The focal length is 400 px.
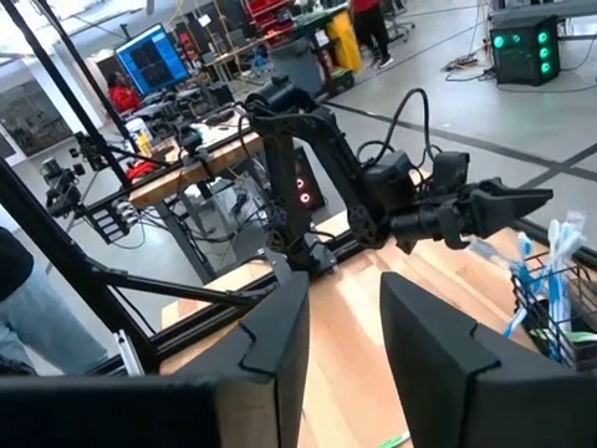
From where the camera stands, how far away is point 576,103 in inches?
106.50

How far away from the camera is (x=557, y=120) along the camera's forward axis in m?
2.635

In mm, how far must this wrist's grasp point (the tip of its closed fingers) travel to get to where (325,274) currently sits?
737

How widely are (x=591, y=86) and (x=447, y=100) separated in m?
1.160

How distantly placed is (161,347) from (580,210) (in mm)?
1967

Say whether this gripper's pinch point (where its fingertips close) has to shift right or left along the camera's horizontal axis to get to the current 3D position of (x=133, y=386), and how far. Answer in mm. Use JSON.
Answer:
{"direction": "left", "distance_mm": 28}

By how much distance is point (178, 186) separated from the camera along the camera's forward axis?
6.352ft

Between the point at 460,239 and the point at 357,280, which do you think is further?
the point at 357,280

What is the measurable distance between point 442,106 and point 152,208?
271.2 cm

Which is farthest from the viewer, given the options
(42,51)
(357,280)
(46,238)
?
(42,51)

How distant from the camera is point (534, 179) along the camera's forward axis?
2212 millimetres

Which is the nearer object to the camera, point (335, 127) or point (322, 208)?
point (335, 127)

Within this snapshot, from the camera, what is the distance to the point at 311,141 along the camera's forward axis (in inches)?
23.42

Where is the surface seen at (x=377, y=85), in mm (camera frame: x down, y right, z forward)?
(-1739, 992, 4995)

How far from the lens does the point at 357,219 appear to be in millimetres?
617

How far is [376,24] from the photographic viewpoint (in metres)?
5.551

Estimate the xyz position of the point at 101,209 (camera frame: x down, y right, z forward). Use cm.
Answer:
(-7.0, -94.9, 196.6)

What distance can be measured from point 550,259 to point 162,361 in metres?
0.706

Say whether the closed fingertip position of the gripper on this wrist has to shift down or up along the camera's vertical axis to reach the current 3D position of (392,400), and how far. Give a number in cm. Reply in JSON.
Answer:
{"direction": "down", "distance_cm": 22.3}

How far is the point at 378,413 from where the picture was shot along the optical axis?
1.762 feet

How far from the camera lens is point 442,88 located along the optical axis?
12.994 feet

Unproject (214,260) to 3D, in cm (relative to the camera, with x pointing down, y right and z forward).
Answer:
(21.8, -50.0, 243.1)

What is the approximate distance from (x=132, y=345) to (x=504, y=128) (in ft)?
9.461

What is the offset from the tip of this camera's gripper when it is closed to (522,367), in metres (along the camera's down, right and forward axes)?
(0.004, 0.020, -0.049)

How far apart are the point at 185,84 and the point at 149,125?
0.738 m

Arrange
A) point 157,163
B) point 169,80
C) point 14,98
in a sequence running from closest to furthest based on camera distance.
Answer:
point 157,163
point 169,80
point 14,98

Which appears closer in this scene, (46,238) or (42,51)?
(46,238)
